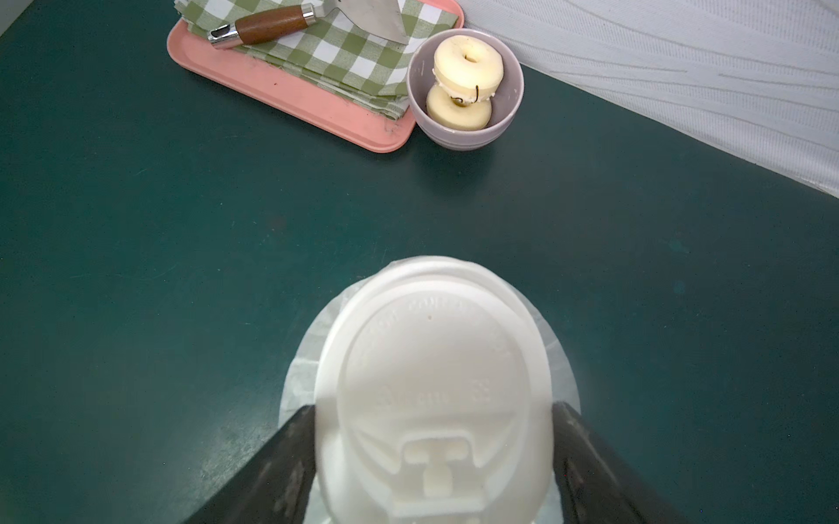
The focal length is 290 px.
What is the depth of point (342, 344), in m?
0.10
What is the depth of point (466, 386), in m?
0.10
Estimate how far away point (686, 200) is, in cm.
35.2
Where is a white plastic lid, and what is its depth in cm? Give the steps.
Pixel: (435, 433)
Edge pixels: (315, 390), (550, 390)
Apparent size = 550 - 315 = 235 px
Real size ≈ 7.8 cm
Distance from the camera = focal length × real size / apparent size = 290 × 7.8 / 235 = 9.6 cm
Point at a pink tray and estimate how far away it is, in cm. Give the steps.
Pixel: (240, 71)
Edge pixels: (166, 42), (408, 136)
Apparent size = √((408 - 166)² + (136 - 42)²) = 260 px
Real size ≈ 31.9 cm
Distance from the camera = focal length × real size / apparent size = 290 × 31.9 / 260 = 35.6 cm
